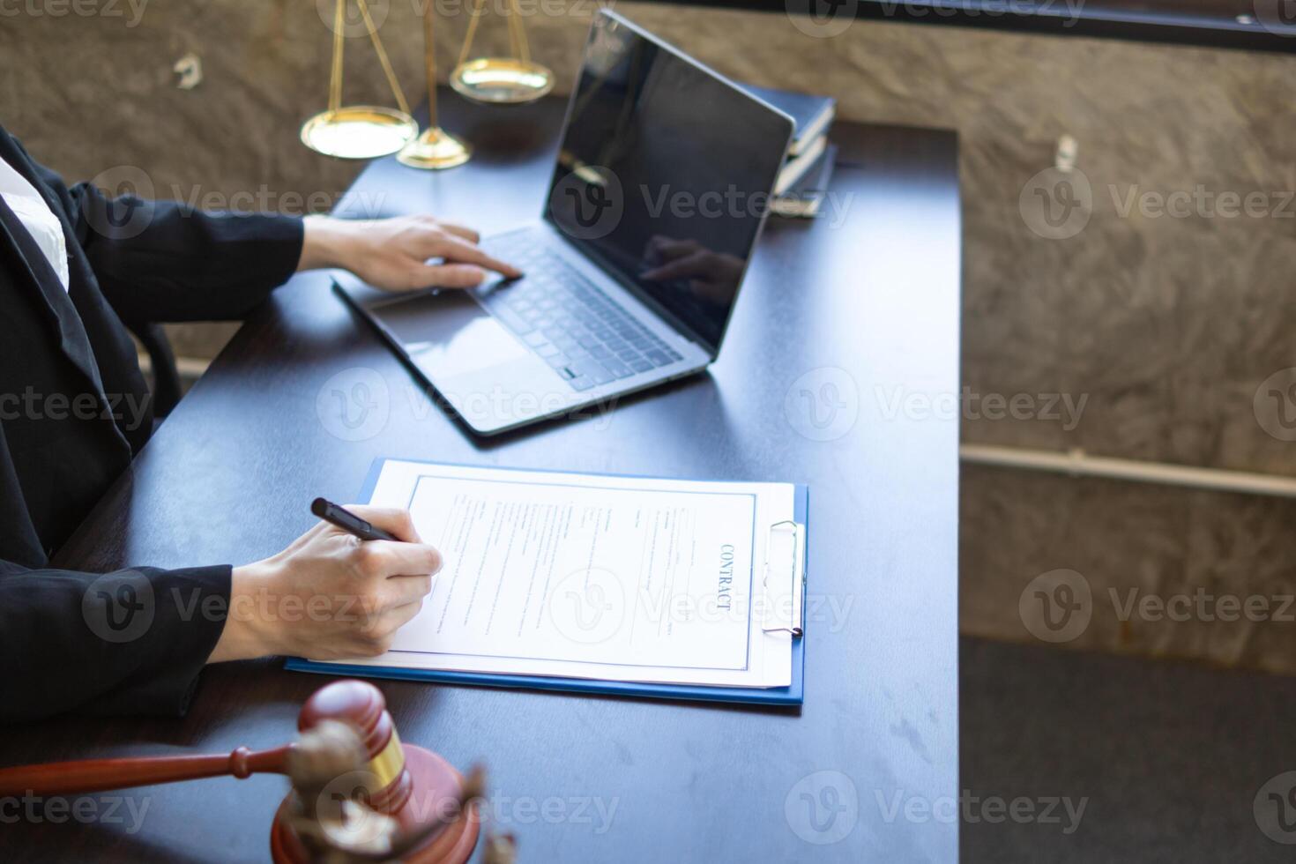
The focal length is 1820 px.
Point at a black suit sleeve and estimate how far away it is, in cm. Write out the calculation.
Position in the image: (179, 254)
Edges: (75, 234), (291, 275)
Size in pixels = sqrt((291 - 75)^2 + (275 - 234)^2) = 220 px
Real size ≈ 17.2 cm
Depth = focal length * real size / size in pixels = 1820 * 17.2 / 220 = 142.3 cm
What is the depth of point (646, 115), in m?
1.46
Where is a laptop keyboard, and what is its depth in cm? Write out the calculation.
Position in the image: (574, 323)
Edges: (502, 253), (652, 369)
Size in pixels = sqrt((652 - 502)^2 + (369 - 253)^2) = 190 px
Real size ≈ 14.8 cm
Depth = focal length * real size / size in pixels = 1820 * 14.8 / 190 = 141.8 cm
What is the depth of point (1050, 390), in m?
1.92
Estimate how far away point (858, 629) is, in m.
1.17
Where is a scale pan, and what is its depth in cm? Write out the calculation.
Position in the image: (359, 132)
Edges: (302, 135), (418, 129)
Size in pixels = sqrt((418 - 302)^2 + (135 - 129)^2) = 116 px
Real size ≈ 10.0 cm
Depth = focal length * real size / size in pixels = 1820 * 10.0 / 116 = 156.9 cm
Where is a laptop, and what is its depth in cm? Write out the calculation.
Position in the image: (606, 243)
Edges: (462, 414), (738, 88)
Size in pixels = sqrt((738 - 462)^2 + (414 - 88)^2) = 427 px
Real size ≈ 33.3 cm
Depth = focal length * real size / size in pixels = 1820 * 33.3 / 427 = 141.9 cm
